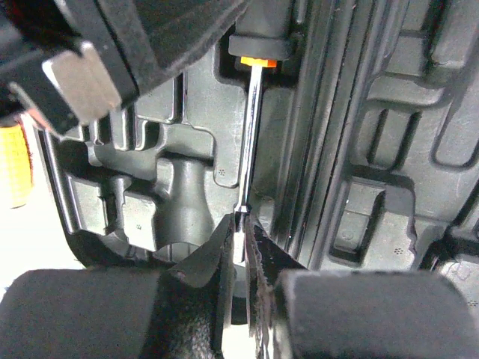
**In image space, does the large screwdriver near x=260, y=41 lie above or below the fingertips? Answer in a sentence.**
In the frame, the large screwdriver near x=260, y=41 is above the fingertips.

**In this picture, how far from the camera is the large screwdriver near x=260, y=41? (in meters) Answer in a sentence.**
Along the camera's viewing axis, the large screwdriver near x=260, y=41 is 0.106 m out.

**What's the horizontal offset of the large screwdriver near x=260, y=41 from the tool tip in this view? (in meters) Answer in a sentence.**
The horizontal offset in the image from the tool tip to the large screwdriver near x=260, y=41 is 0.007 m right.

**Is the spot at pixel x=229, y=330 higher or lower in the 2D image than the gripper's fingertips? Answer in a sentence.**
In the 2D image, the spot at pixel x=229, y=330 appears lower than the gripper's fingertips.

